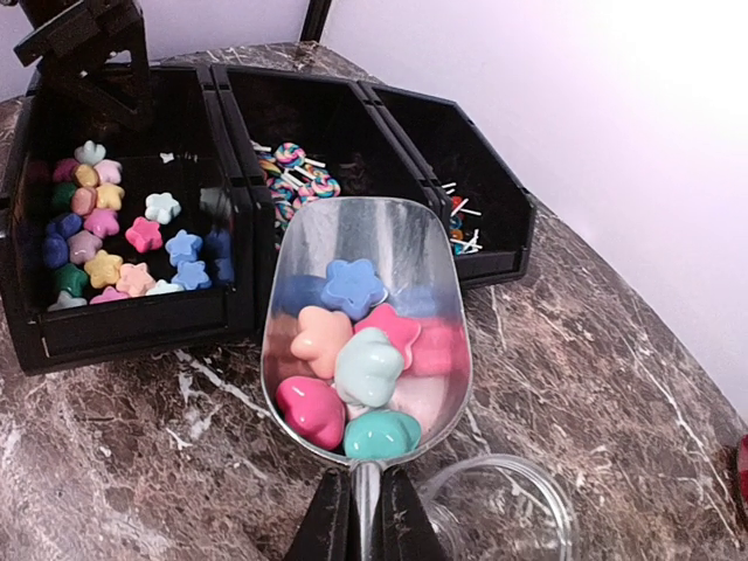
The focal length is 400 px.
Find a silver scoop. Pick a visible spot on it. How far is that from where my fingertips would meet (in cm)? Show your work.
Where the fingertips would meet: pixel (364, 484), depth ≈ 9.4 cm
Silver scoop: pixel (399, 234), depth ≈ 13.6 cm
Ahead = object depth - fingertip depth = 13.6 - 9.4 = 4.2 cm
Right of the fingertips ≈ 1.2 cm
Down from the fingertips ≈ -6.8 cm
Straight-line distance = √(ahead² + right² + down²) = √(4.2² + 1.2² + (-6.8)²) = 8.1 cm
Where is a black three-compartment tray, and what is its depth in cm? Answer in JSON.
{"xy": [388, 143], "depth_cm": 26.6}
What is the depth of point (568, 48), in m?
0.427
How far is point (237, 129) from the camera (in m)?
0.201
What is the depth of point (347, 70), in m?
0.609
